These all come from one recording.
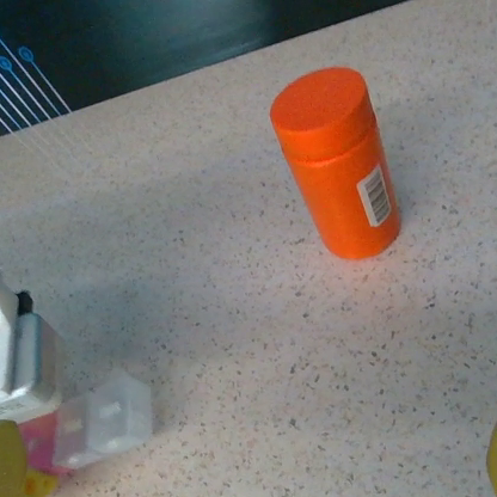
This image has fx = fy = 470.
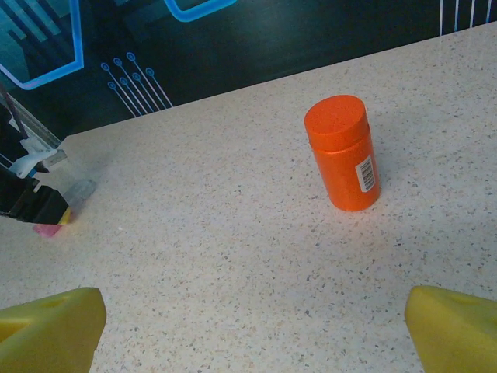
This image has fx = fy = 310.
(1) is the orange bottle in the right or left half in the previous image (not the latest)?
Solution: Right
